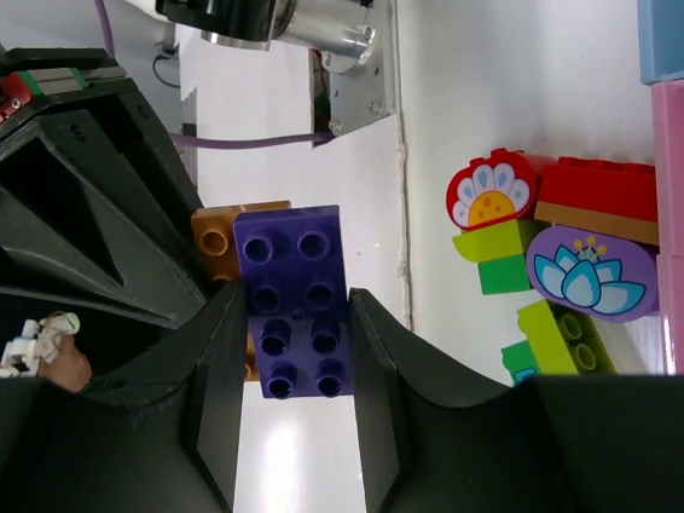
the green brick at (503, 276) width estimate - 0.8 in.
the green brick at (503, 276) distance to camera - 10.4 in.
